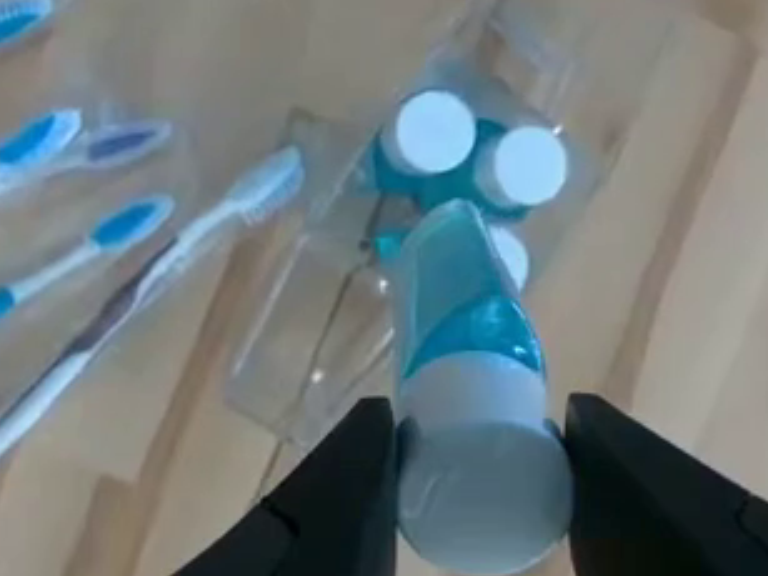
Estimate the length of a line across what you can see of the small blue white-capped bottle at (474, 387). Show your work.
True size ≈ 2.0 cm
Edge pixels: (399, 390), (547, 386)
Size in pixels = √((547 − 399)² + (390 − 386)²) = 148 px
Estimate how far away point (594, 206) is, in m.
0.344
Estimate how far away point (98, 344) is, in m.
0.298
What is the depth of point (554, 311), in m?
0.344
